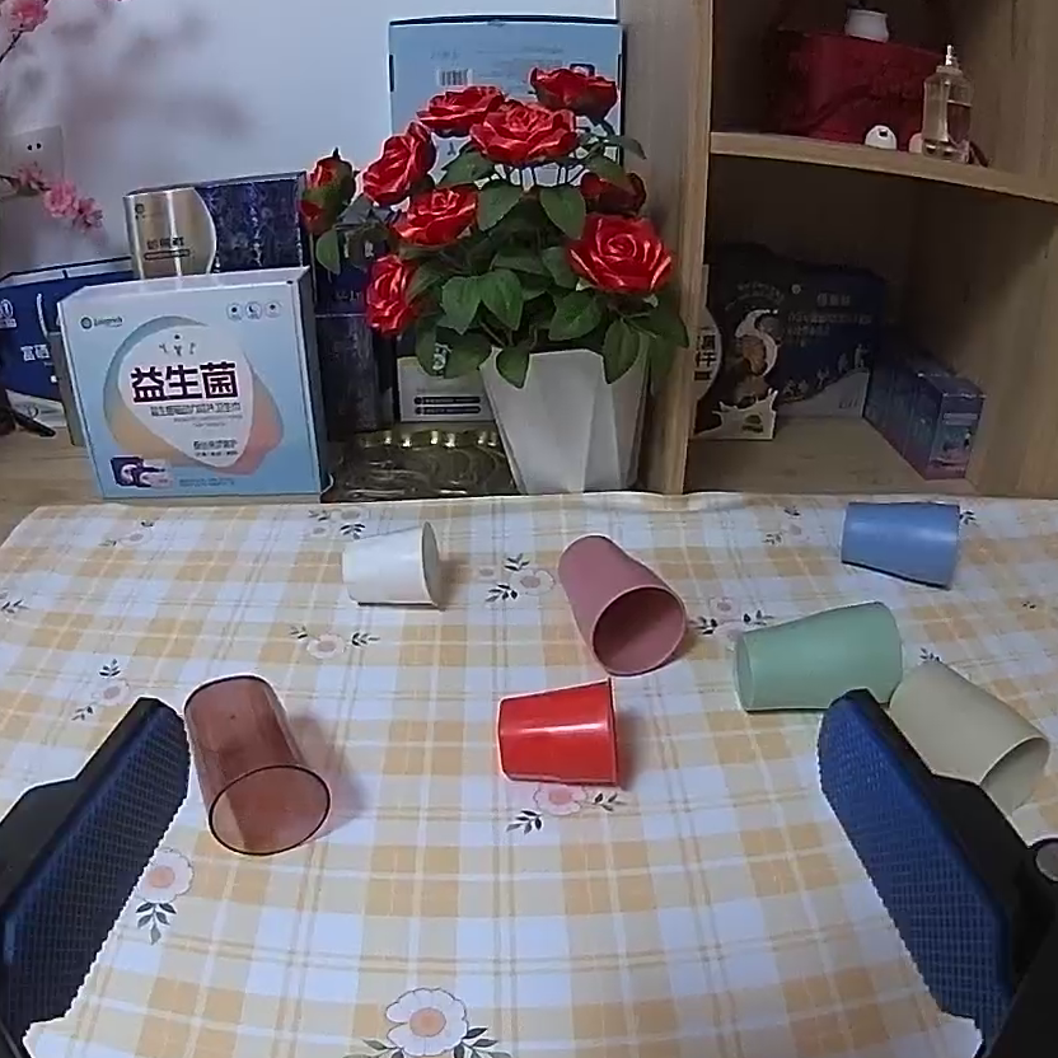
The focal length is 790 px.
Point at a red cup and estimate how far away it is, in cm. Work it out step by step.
Pixel: (549, 734)
Opposite edges: (497, 742), (614, 732)
Span in pixels = sqrt((614 - 497)^2 + (742 - 732)^2) = 117 px
Physical span: about 6.7 cm
Depth = focal length * physical span / span in pixels = 790 * 6.7 / 117 = 45.2 cm
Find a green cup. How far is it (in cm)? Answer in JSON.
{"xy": [796, 665], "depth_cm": 47.1}
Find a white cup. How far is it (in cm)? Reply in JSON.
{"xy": [393, 569], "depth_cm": 58.3}
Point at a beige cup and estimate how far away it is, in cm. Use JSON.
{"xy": [965, 734], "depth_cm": 39.0}
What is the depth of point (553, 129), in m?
0.53
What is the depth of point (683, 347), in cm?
64.0
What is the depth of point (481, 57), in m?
0.81
